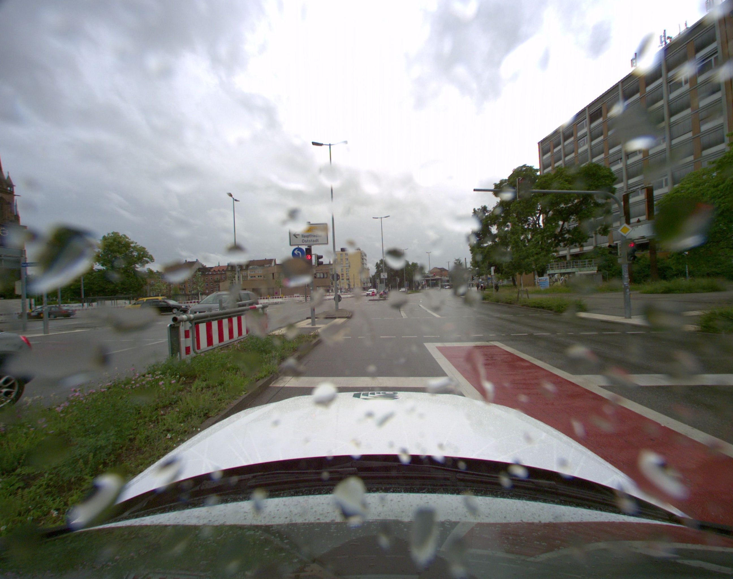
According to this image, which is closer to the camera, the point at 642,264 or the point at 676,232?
the point at 676,232

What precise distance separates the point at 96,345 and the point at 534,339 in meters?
9.86

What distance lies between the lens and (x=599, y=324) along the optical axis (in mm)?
10046

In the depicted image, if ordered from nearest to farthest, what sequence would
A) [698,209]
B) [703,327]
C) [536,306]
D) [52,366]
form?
[52,366]
[703,327]
[698,209]
[536,306]

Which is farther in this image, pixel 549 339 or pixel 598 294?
pixel 598 294

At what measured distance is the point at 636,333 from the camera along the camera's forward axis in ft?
26.7

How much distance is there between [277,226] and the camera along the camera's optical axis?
11.8 metres

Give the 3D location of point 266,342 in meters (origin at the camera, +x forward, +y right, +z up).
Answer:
(5.67, -2.18, -1.11)

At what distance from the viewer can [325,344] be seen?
308 inches

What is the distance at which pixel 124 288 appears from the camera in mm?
74513

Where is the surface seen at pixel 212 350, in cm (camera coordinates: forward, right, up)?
(499, -289, -113)

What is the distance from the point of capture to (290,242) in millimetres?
12064

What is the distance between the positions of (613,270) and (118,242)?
108m

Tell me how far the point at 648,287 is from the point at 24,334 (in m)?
32.4

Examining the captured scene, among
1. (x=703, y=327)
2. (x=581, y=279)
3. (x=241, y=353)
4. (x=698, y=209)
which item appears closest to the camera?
(x=241, y=353)

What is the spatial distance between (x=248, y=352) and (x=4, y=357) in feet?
11.4

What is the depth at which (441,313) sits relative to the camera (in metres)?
17.0

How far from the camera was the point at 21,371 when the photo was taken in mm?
3814

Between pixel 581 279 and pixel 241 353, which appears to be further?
pixel 581 279

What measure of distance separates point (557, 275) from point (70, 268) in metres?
105

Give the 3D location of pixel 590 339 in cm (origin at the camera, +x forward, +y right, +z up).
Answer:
(750, 598, -138)

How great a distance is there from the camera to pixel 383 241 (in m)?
40.8

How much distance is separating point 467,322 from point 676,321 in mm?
7053
